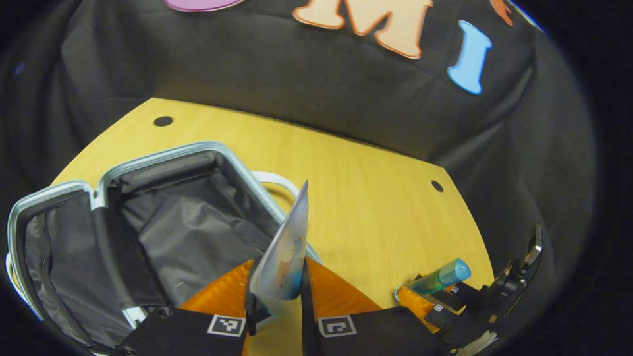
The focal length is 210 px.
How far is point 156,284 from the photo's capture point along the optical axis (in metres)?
0.175

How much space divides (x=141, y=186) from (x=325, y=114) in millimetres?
498

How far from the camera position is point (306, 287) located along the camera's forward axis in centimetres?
10.1

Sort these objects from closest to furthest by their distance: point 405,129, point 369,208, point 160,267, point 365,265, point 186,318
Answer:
point 186,318, point 160,267, point 365,265, point 369,208, point 405,129

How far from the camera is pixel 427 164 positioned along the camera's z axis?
0.730m

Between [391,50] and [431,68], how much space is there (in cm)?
13.6

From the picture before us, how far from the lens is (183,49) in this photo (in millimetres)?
374

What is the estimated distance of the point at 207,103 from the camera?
0.524 metres

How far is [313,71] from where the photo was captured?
0.472 m

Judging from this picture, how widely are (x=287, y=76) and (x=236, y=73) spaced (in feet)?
0.446

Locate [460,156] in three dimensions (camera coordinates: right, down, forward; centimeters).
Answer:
(60.0, -9.4, 71.7)

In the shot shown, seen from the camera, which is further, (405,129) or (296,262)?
(405,129)

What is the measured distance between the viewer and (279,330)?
0.196 meters

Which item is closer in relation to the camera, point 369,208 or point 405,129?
point 369,208

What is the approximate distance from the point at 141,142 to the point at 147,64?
29.4 centimetres

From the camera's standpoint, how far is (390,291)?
11.24 inches

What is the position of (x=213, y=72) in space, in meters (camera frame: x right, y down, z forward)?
(-0.265, -0.324, 0.450)
